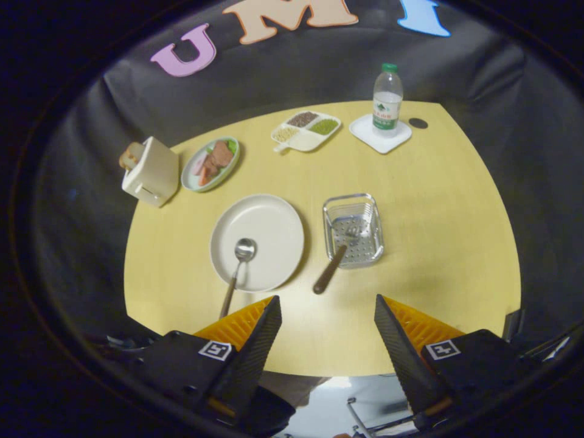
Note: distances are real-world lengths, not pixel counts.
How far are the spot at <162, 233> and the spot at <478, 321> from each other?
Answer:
~31.5 inches
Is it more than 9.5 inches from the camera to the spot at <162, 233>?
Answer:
yes
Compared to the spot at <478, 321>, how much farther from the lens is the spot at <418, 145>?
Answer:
~8.1 inches
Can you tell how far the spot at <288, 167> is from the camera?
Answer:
~18.2 inches
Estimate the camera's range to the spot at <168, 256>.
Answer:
~18.4 inches
